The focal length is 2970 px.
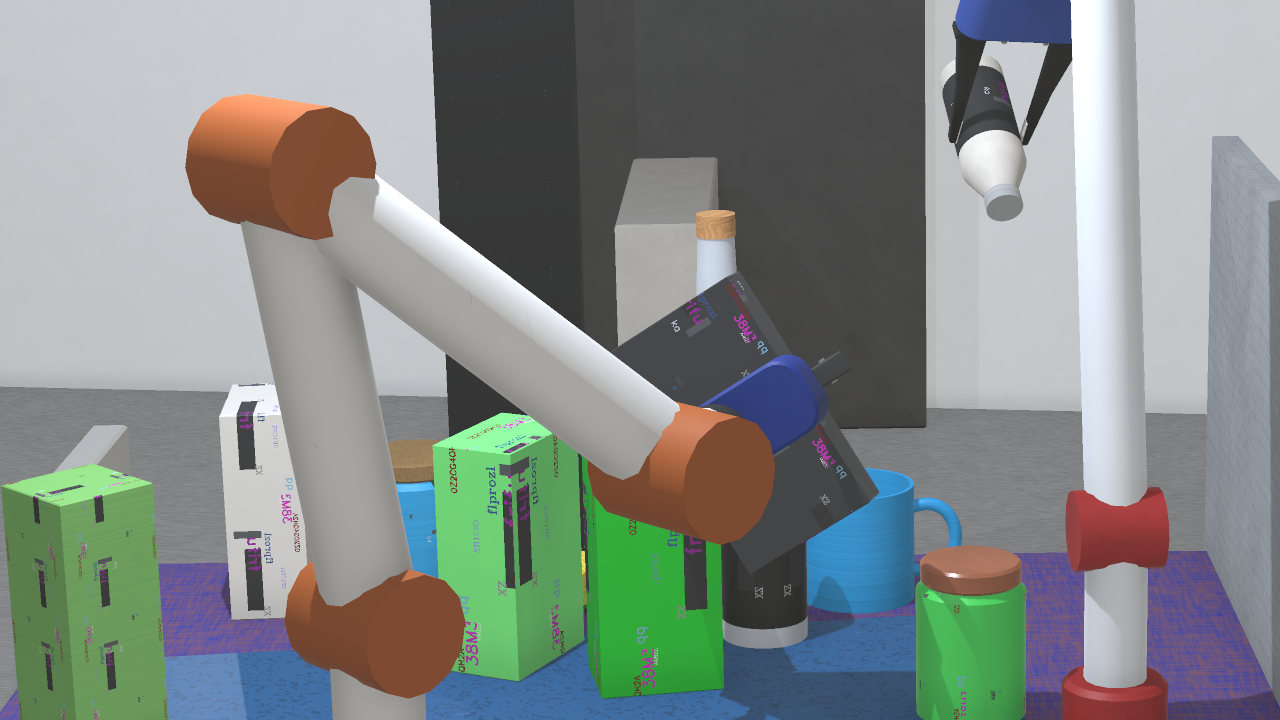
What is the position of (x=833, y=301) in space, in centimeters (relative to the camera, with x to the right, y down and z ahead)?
(33.5, -10.1, 513.8)

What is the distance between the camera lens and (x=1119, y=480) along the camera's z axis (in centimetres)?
196.2

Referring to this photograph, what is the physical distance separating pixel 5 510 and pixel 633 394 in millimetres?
498

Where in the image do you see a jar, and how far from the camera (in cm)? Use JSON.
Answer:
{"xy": [970, 635], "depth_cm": 198.3}

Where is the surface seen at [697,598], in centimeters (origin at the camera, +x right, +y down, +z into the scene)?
(4.0, 16.8, 208.6)

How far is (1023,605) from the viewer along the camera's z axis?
2.000 m

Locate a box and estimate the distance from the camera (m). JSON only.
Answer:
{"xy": [260, 504], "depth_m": 2.267}

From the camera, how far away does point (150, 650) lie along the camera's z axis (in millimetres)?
1987

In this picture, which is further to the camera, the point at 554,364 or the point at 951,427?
the point at 951,427

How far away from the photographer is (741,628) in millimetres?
2190

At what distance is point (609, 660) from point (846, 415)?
3.124 m

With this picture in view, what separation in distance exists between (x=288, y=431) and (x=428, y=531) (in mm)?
573

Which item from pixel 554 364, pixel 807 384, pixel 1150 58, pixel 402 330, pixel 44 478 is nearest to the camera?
pixel 554 364

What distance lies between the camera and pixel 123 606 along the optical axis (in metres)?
1.966

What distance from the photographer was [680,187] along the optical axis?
4.729 meters

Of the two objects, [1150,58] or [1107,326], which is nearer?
[1107,326]

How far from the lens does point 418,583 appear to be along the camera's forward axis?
1.764 meters

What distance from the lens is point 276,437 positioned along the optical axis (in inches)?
88.78

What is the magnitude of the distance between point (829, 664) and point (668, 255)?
7.639 ft
